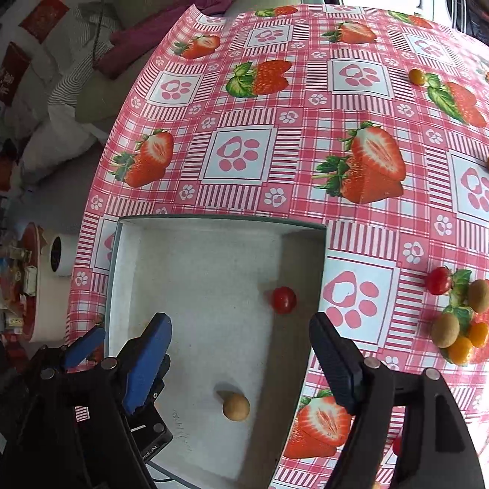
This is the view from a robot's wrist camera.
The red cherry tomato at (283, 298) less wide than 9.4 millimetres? no
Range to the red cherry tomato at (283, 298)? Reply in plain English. The red cherry tomato at (283, 298) sits about 174 millimetres away.
